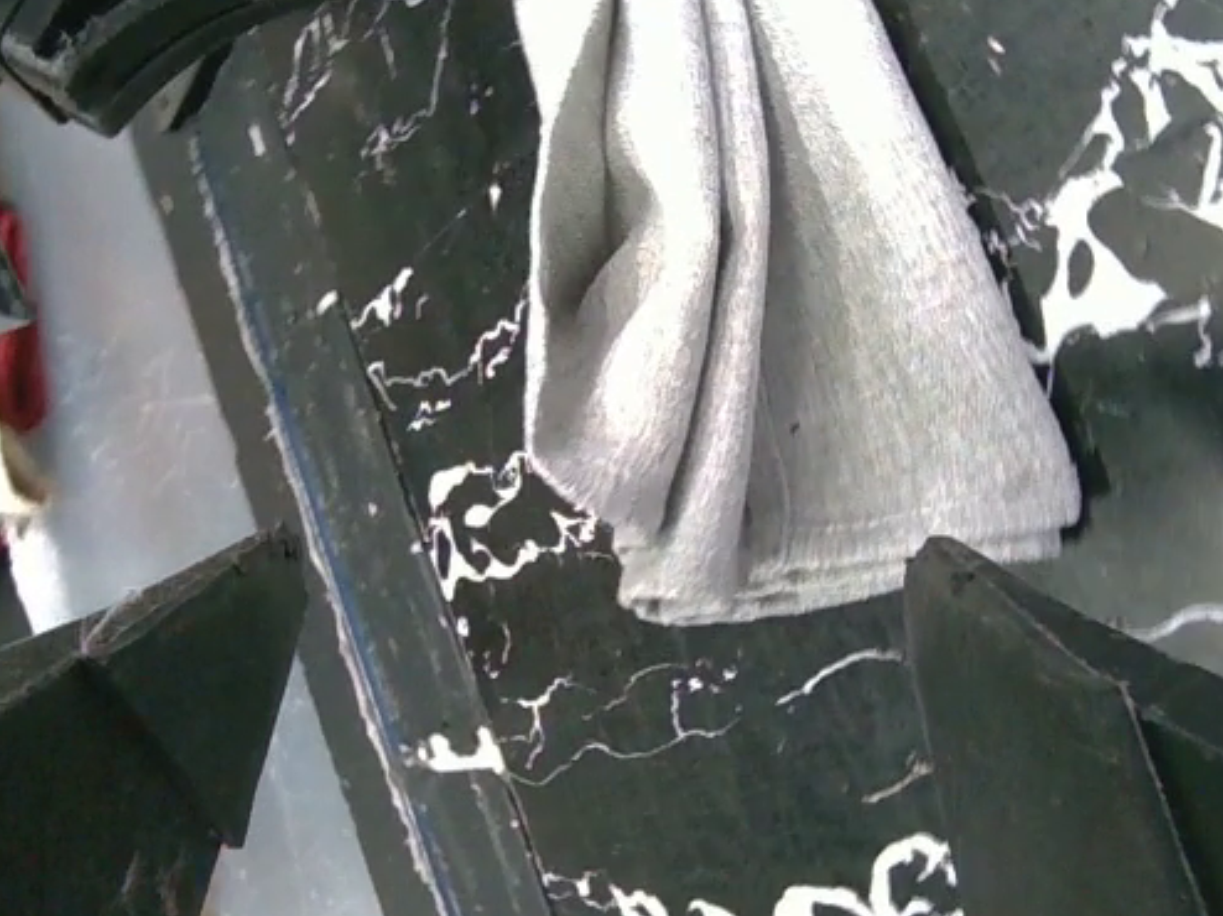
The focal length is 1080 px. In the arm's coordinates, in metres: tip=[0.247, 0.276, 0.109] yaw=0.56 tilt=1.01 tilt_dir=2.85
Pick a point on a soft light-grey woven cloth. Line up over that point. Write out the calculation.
Soft light-grey woven cloth: at (793, 417)
Where the gripper would land: (900, 470)
Gap right in the picture ≈ -0.025 m
Gap up in the picture ≈ 0.007 m
Picture right, in the arm's axes = (cos(yaw), sin(yaw)) = (cos(0.56), sin(0.56)) = (0.847, 0.531)
Picture up, in the arm's axes = (-sin(yaw), cos(yaw)) = (-0.531, 0.847)
Move = gap right × picture right + gap up × picture up = -0.025 × (0.847, 0.531) + 0.007 × (-0.531, 0.847) = (-0.025, -0.007) m
Target = tip + move = (0.247, 0.276) + (-0.025, -0.007) = (0.222, 0.269) m
Distance to move = √((-0.025)² + (-0.007)²) = 0.026 m
Lined up before the move (within 0.02 m)? 0.026 ≥ 0.02, so no
